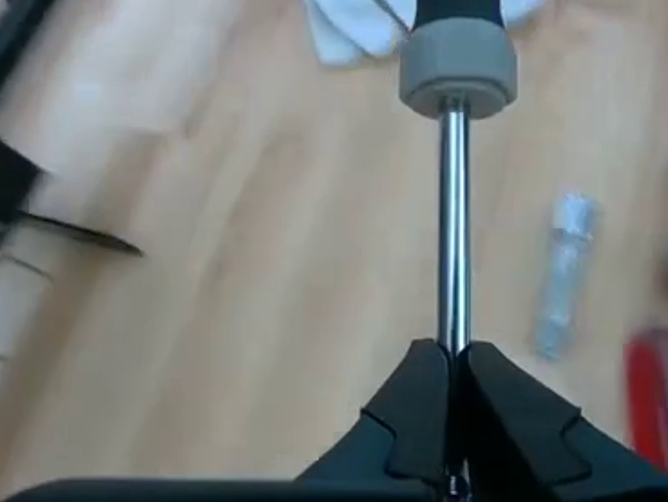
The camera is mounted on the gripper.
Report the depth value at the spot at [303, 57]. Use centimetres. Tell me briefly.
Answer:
From the viewpoint of this photo, the spot at [303, 57] is 34.2 cm away.
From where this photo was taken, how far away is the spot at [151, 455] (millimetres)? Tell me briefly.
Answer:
Along the camera's viewing axis, the spot at [151, 455] is 269 mm out.
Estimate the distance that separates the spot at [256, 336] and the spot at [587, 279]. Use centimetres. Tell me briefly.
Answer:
The distance from the spot at [256, 336] to the spot at [587, 279] is 15.3 cm.
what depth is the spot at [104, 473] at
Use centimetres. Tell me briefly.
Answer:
In this image, the depth of the spot at [104, 473] is roughly 27.2 cm.
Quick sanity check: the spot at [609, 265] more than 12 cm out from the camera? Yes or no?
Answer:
yes
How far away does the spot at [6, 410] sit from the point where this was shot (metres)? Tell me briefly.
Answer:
The camera sees the spot at [6, 410] at a depth of 0.300 m.
